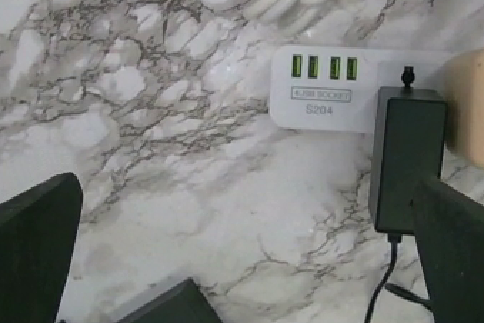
### How far should I advance the hand so its fingertips are level with the white power strip at column 324, row 87, in meters?
0.138

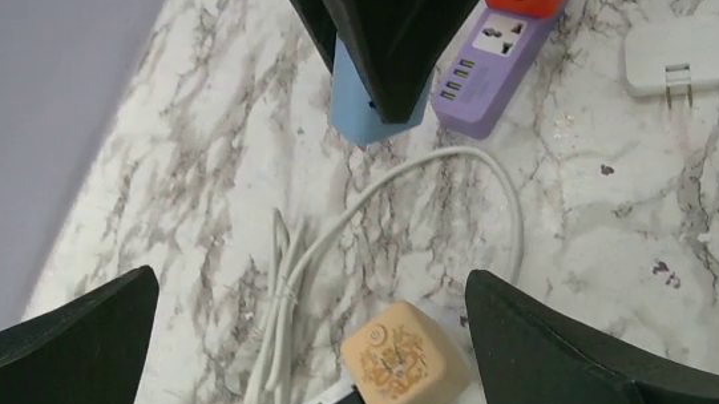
### How far should I advance the hand so its fingertips are level with the purple power strip at column 476, row 91, in meters?
0.262

